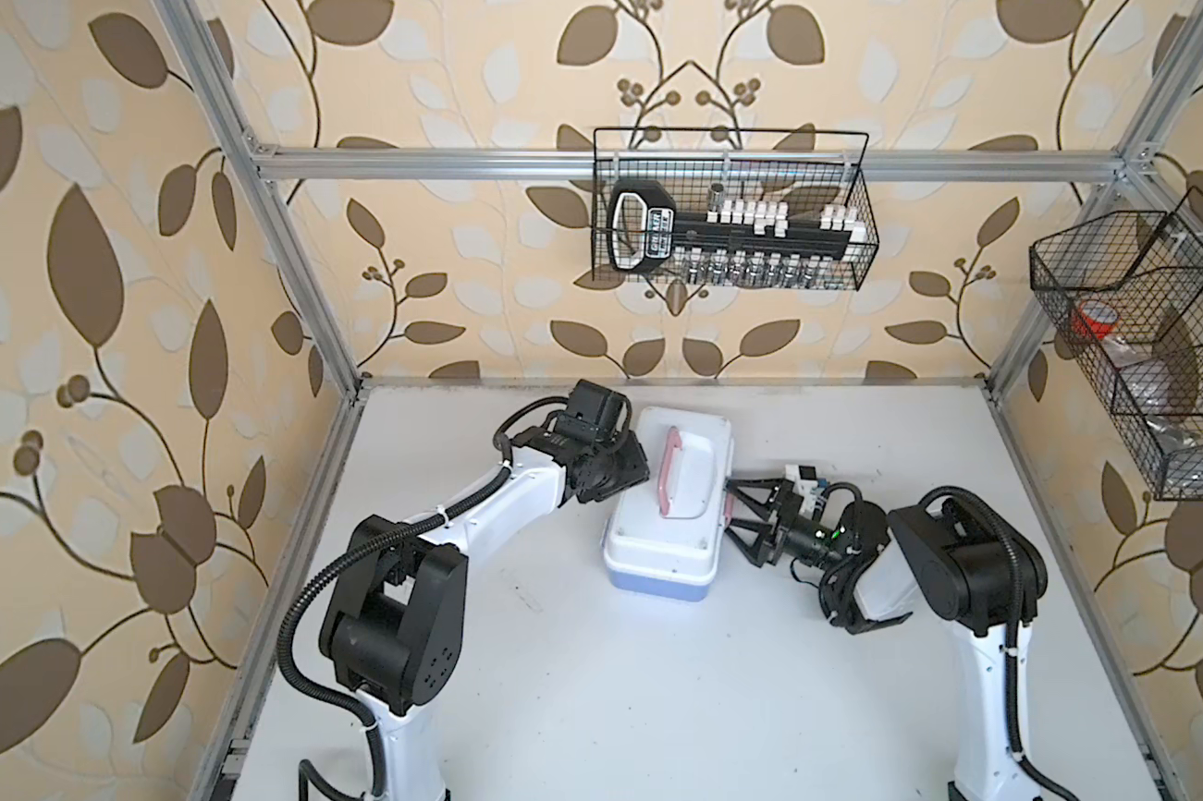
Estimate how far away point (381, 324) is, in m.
1.18
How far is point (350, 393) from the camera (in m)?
1.26
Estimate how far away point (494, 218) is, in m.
1.02
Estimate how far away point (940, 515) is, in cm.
71.0
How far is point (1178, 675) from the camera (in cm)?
86.5
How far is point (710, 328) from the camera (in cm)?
117.9
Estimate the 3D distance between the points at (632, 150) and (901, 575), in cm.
65.1
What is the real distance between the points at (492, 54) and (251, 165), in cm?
37.0
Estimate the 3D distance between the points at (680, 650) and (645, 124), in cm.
70.7
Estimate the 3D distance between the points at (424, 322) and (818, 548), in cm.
73.7
